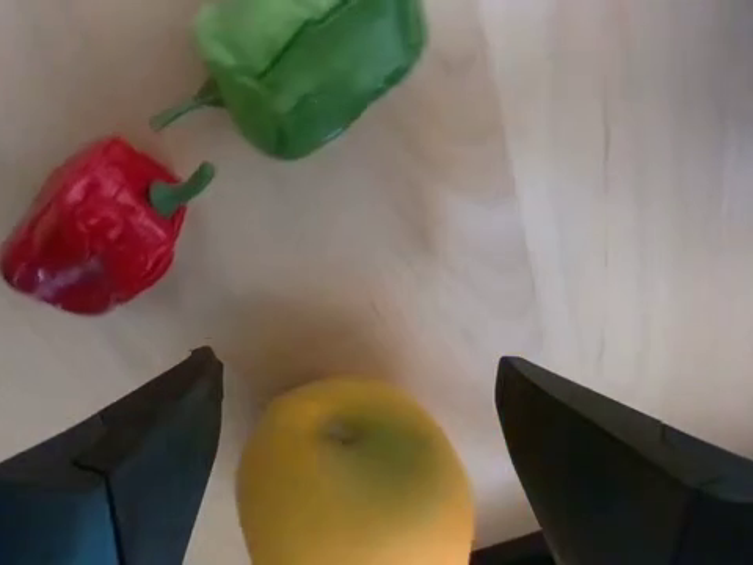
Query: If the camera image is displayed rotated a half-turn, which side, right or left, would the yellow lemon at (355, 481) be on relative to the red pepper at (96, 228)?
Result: left
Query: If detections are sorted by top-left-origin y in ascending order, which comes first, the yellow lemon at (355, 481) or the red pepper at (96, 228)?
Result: the red pepper
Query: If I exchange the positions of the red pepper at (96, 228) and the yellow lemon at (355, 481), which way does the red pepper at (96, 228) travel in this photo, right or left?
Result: right
